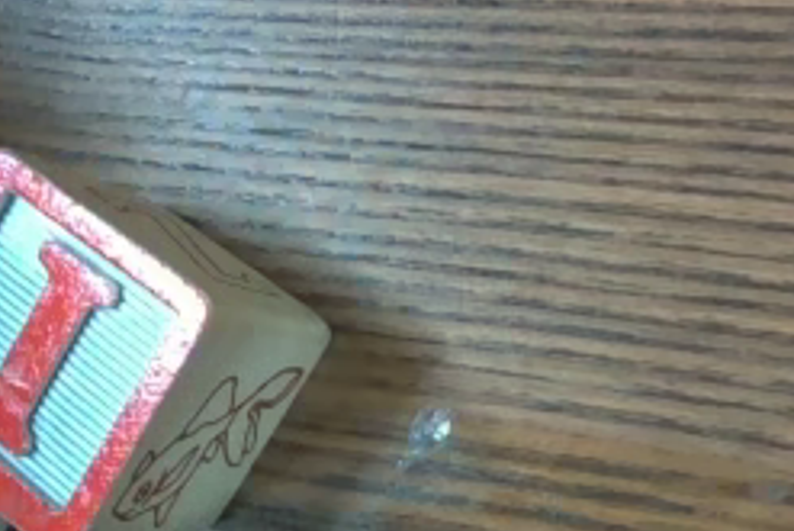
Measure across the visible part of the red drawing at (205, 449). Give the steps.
True span ≈ 2.2 cm
Edges: (139, 516), (287, 368)
Span in pixels = sqrt((287 - 139)^2 + (516 - 368)^2) = 209 px
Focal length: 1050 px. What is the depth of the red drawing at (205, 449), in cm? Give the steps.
Distance = focal length * true span / span in pixels = 1050 * 2.2 / 209 = 11.1 cm
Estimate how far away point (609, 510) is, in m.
0.113
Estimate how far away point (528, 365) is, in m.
0.115
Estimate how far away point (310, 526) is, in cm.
12.3
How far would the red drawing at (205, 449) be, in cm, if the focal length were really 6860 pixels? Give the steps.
Distance = focal length * true span / span in pixels = 6860 * 2.2 / 209 = 72.2 cm
